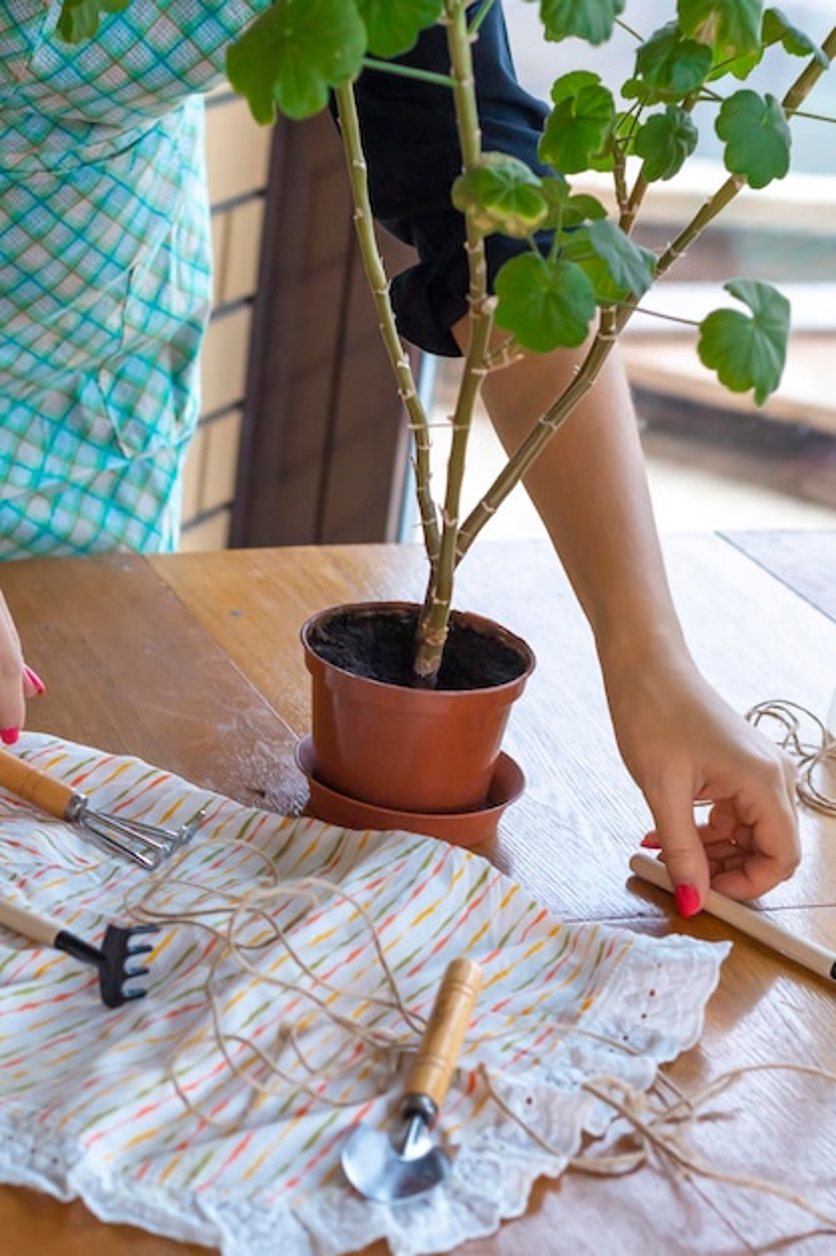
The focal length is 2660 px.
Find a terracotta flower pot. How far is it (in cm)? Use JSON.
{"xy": [403, 717], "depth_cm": 174.0}
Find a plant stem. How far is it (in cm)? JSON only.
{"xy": [387, 314], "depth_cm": 170.2}
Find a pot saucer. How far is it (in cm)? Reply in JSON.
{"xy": [411, 819], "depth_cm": 176.7}
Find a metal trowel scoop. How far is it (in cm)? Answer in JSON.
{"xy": [420, 1102], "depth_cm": 147.3}
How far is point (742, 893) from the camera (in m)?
1.78
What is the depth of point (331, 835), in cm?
173.7
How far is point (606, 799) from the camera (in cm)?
190.2
